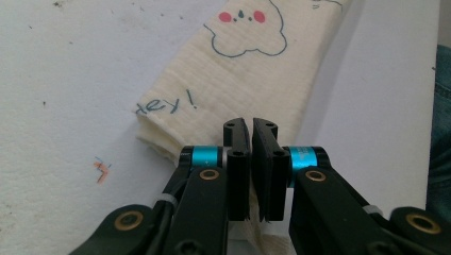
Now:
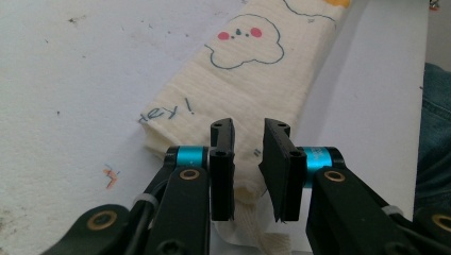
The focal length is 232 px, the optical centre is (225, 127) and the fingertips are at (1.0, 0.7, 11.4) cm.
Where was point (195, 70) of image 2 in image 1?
[195, 56]
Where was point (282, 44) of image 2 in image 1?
[285, 33]
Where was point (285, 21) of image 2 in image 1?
[289, 5]
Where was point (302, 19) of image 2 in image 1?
[307, 4]
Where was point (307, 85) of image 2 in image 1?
[312, 76]
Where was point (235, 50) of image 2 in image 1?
[238, 36]
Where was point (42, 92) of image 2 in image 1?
[26, 82]
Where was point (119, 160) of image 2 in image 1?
[110, 153]
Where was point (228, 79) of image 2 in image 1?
[230, 68]
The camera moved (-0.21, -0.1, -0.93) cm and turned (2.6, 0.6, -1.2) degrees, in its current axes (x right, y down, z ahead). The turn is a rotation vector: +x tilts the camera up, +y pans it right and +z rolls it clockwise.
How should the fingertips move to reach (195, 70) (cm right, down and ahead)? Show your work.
Same point in image 1: (195, 56)
Lens distortion: small
Corrected for the turn = (195, 56) rotated by (-2.6, -0.6, 1.2) degrees = (194, 67)
Parallax in y = 67 - 70 = -3 px, too small to triangulate
Depth by eye: about 13.6 cm
Right of the camera = (x - centre x) * depth / focal length = (195 - 225) * 13.6 / 232 = -1.8 cm
Down from the camera = (y - centre y) * depth / focal length = (70 - 127) * 13.6 / 232 = -3.3 cm
Offset = (right, down, depth) - fingertips = (-1.8, -3.3, 13.6) - (1.0, 0.7, 11.4) = (-2.8, -4.0, 2.2) cm
Between the fingers? no
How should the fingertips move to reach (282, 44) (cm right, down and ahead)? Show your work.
Same point in image 1: (285, 33)
Lens distortion: small
Corrected for the turn = (285, 33) rotated by (-2.6, -0.6, 1.2) degrees = (283, 46)
Parallax in y = 46 - 44 = 2 px, too small to triangulate
Depth by eye: about 16.1 cm
Right of the camera = (x - centre x) * depth / focal length = (282 - 225) * 16.1 / 232 = 4.0 cm
Down from the camera = (y - centre y) * depth / focal length = (44 - 127) * 16.1 / 232 = -5.8 cm
Offset = (right, down, depth) - fingertips = (4.0, -5.8, 16.1) - (1.0, 0.7, 11.4) = (3.0, -6.5, 4.7) cm
Between the fingers? no
